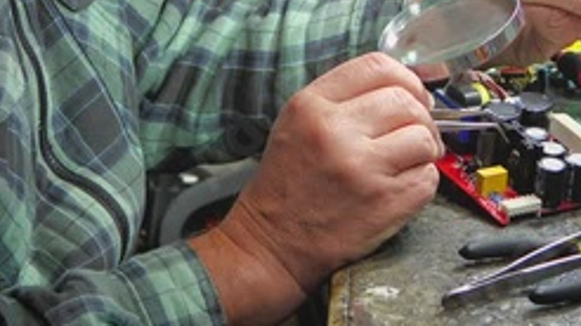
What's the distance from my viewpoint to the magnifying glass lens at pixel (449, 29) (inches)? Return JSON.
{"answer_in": 42.1}

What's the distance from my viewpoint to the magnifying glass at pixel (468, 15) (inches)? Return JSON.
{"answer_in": 42.1}

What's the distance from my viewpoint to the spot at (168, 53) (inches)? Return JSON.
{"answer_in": 45.7}

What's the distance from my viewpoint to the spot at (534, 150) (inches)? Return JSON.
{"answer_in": 40.1}

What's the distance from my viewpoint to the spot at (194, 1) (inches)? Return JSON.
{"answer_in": 47.1}

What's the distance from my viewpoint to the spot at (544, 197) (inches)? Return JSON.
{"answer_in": 39.6}

